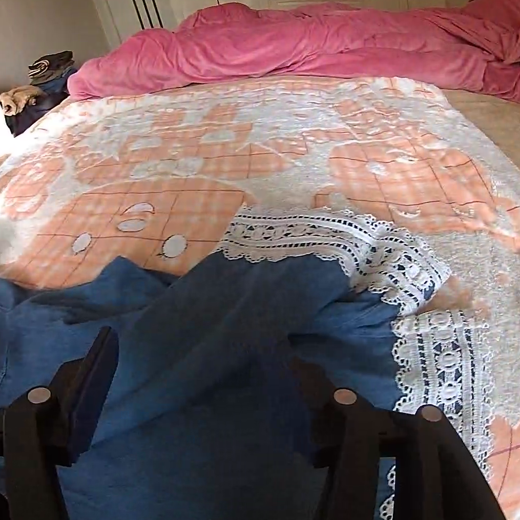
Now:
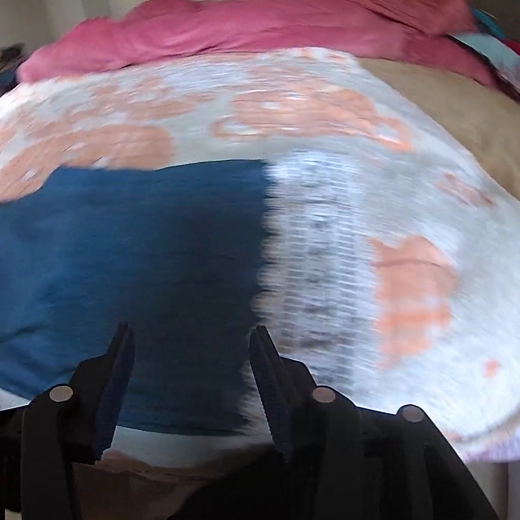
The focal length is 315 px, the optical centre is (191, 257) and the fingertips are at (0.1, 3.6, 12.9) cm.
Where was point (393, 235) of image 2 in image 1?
[519, 413]
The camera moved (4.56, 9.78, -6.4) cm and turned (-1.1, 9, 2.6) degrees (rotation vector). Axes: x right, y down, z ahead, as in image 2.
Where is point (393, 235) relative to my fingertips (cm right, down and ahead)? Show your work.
Same point in image 1: (519, 413)
Lens distortion: too large to triangulate
Depth by eye ≈ 18.8 cm
Right of the camera ≈ 14.1 cm
Down from the camera ≈ -1.5 cm
From the fingertips = (right, down, depth) - fingertips = (14.1, -1.5, 18.8) - (0.1, 3.6, 12.9) = (14.0, -5.1, 5.9) cm
Between the fingers? no
